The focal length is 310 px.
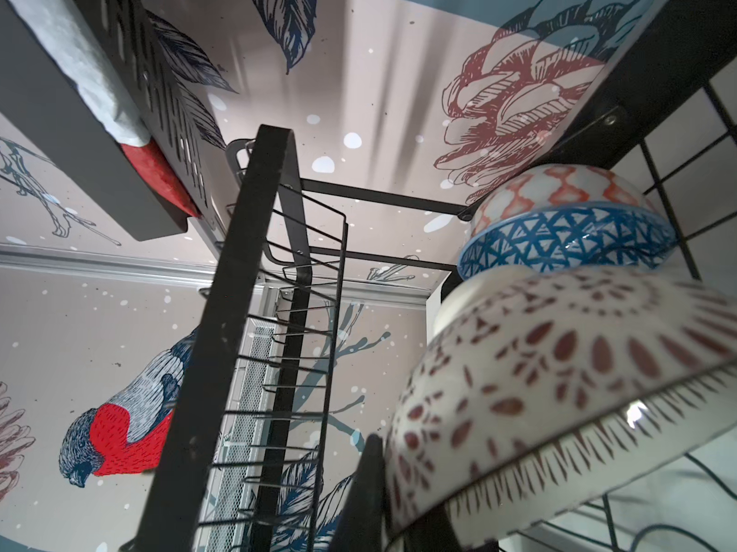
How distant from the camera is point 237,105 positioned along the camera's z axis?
0.364m

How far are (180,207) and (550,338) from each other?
0.272m

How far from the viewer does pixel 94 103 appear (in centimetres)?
17.4

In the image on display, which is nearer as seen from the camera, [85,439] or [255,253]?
[255,253]

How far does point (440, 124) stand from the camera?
35.0 cm

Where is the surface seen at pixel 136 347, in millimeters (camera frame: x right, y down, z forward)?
(-465, 135, 671)

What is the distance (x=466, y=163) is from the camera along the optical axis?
0.393 m

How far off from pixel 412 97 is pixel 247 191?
0.240 m

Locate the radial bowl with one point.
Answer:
(575, 382)

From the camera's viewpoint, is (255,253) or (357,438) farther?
(357,438)

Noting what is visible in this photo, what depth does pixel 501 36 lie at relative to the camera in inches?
10.35

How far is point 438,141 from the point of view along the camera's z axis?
0.370 meters

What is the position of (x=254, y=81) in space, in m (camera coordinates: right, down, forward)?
(-0.119, -0.193, 0.336)

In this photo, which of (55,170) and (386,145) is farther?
(55,170)

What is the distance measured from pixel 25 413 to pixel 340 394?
55.8 centimetres

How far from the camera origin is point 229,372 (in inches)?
5.06

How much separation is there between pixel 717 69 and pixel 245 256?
0.243 meters

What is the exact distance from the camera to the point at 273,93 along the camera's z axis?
1.134 feet
